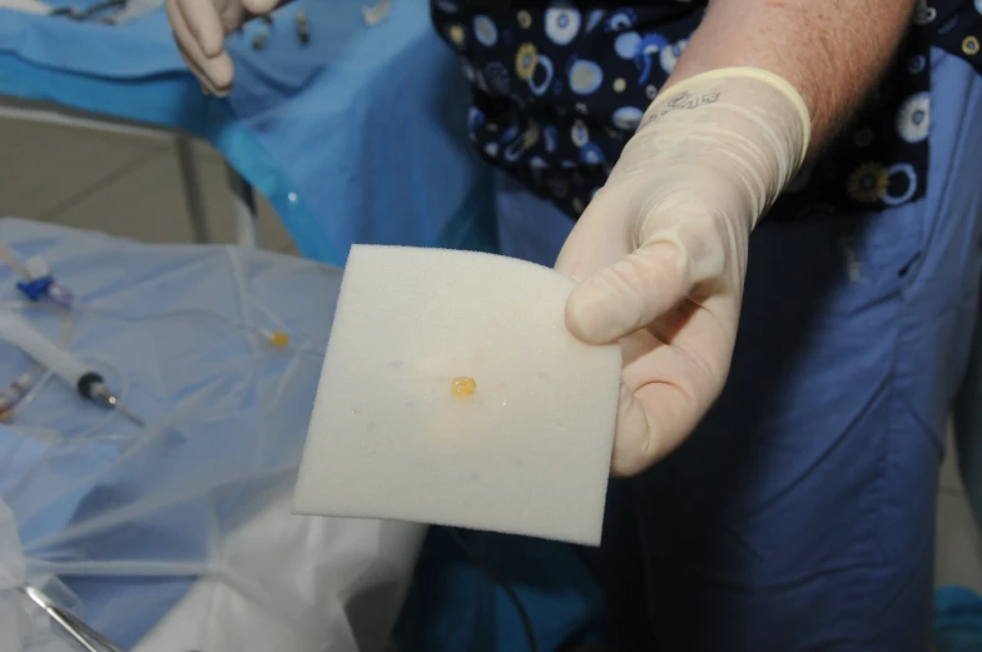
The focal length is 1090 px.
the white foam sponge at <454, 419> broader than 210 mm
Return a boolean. False
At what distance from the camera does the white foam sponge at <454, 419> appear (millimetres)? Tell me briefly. The camera is 393 mm from the white foam sponge at <454, 419>.
